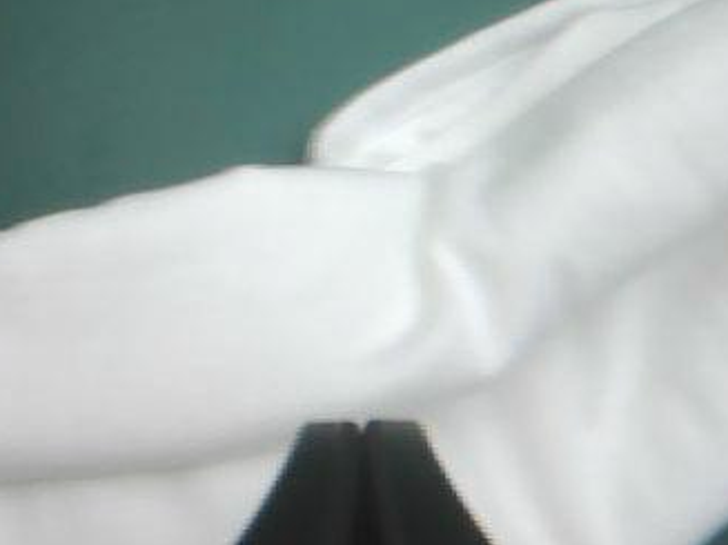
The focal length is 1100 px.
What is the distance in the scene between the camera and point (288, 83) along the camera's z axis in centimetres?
25.2

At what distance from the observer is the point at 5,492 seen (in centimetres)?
23.6

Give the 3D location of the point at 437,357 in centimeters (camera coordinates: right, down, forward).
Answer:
(1.6, 1.8, 23.9)

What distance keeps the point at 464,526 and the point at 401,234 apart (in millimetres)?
152

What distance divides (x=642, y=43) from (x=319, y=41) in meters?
0.073

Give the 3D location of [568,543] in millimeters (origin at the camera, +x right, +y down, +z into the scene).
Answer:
(44, 59, 244)

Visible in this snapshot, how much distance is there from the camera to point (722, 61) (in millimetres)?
229

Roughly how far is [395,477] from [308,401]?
138 mm

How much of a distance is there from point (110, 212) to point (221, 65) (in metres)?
0.043

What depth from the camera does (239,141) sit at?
25.0 cm

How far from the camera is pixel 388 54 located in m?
0.256

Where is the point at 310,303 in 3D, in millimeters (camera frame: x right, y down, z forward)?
(-12, 7, 240)

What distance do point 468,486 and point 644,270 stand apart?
62 millimetres

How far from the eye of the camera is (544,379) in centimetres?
24.7

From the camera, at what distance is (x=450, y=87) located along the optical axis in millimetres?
252

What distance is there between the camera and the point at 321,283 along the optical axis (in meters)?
0.241

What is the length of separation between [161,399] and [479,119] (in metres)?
0.095

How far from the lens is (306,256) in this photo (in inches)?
9.52
